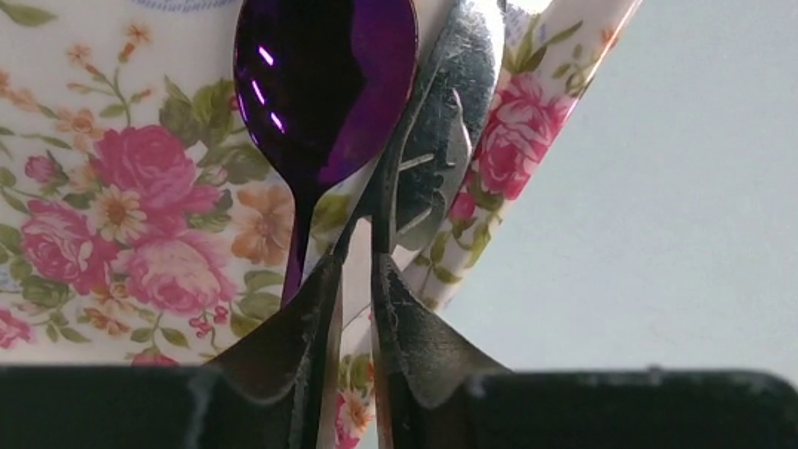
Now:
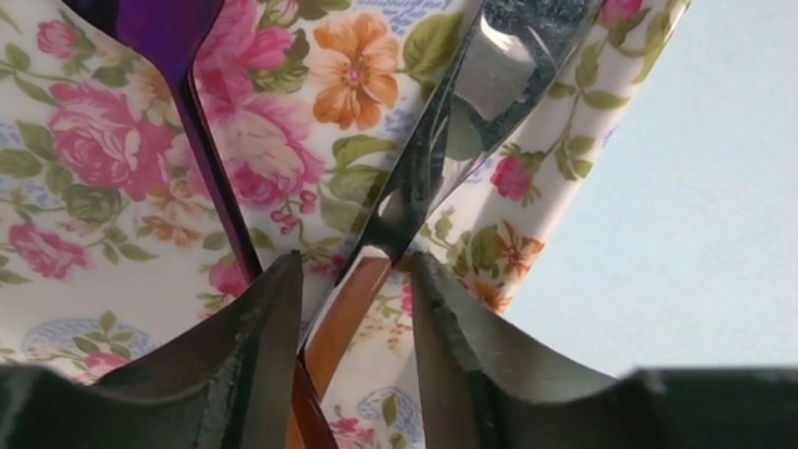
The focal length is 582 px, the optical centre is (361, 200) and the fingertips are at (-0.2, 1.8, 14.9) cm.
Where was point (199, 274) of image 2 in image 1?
[124, 360]
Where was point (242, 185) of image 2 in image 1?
[168, 295]
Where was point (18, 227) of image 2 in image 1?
out of view
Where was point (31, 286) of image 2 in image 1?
out of view
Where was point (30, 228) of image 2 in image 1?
out of view
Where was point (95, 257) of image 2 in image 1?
[38, 334]
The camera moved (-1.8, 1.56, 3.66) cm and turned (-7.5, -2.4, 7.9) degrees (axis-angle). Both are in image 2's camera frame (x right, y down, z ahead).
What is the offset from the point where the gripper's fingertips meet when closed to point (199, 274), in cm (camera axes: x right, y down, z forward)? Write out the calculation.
Match in image 1: (124, 360)
Lens distortion: small
With the camera's turn undone = (124, 360) rotated by (7.5, 2.4, -7.9) degrees = (176, 307)
Parallax in y = 307 - 274 = 33 px
Pixels from centre = 307 - 200 = 107 px
Depth = (focal length * move down - pixels from centre * move ahead) / parallax = (582 * 1.56 - 107 * 3.66) / 33 = (907.92 - 391.62) / 33 = 516.3 / 33 = 15.6 cm
Right of the camera = (x - centre x) * depth / focal length = (199 - 361) * 15.6 / 582 = -4.3 cm
Down from the camera = (y - centre y) * depth / focal length = (274 - 200) * 15.6 / 582 = 2.0 cm
Offset = (right, down, depth) - fingertips = (-4.3, 2.0, 15.6) - (-0.2, 1.8, 14.9) = (-4.1, 0.2, 0.7) cm
Would the fingertips close on that exact spot? maybe
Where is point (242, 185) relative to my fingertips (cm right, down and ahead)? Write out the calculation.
Match in image 1: (168, 295)
Lens distortion: small
With the camera's turn undone = (168, 295) rotated by (7.5, 2.4, -7.9) degrees = (207, 241)
Parallax in y = 241 - 185 = 56 px
Pixels from centre = 241 - 200 = 41 px
Depth = (focal length * move down - pixels from centre * move ahead) / parallax = (582 * 1.56 - 41 * 3.66) / 56 = (907.92 - 150.06) / 56 = 757.86 / 56 = 13.5 cm
Right of the camera = (x - centre x) * depth / focal length = (242 - 361) * 13.5 / 582 = -2.8 cm
Down from the camera = (y - centre y) * depth / focal length = (185 - 200) * 13.5 / 582 = -0.3 cm
Offset = (right, down, depth) - fingertips = (-2.8, -0.3, 13.5) - (-0.2, 1.8, 14.9) = (-2.6, -2.1, -1.4) cm
Would the fingertips close on that exact spot? no
